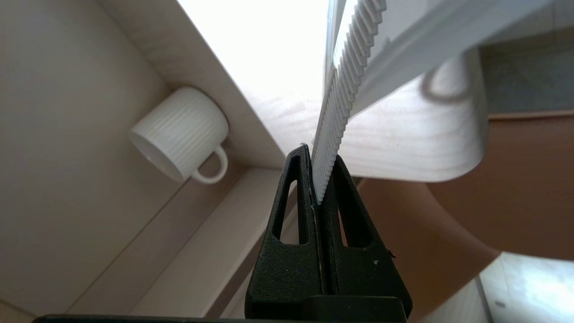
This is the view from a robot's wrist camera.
| depth to the surface at [370, 111] | 0.244 m. |
| distant one of the surface at [27, 126], the surface at [203, 209] | The surface at [203, 209]. |
| the surface at [27, 126] to the surface at [134, 170] straight line | 0.120 m. |
| Euclidean the surface at [214, 108]–the surface at [151, 89] | 0.106 m. |
